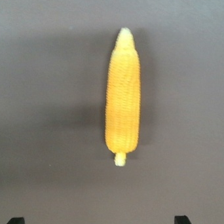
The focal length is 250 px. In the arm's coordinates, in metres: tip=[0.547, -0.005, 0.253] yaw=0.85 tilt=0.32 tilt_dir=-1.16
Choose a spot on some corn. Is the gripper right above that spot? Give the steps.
Corn: pixel (122, 94)
Where the gripper would land: (128, 111)
Gap right in the image ~ -0.008 m
Gap up in the image ~ 0.024 m
Image right, in the arm's axes = (cos(yaw), sin(yaw)) = (cos(0.85), sin(0.85)) = (0.660, 0.751)
Image up, in the arm's axes = (-sin(yaw), cos(yaw)) = (-0.751, 0.660)
Move = gap right * image right + gap up * image up = -0.008 * (0.660, 0.751) + 0.024 * (-0.751, 0.660) = (-0.023, 0.010) m
Target = tip + move = (0.547, -0.005) + (-0.023, 0.010) = (0.524, 0.005) m
Distance to move = sqrt((-0.023)**2 + 0.010**2) = 0.025 m
Lined up (within 0.02 m)? 0.025 >= 0.02, so no
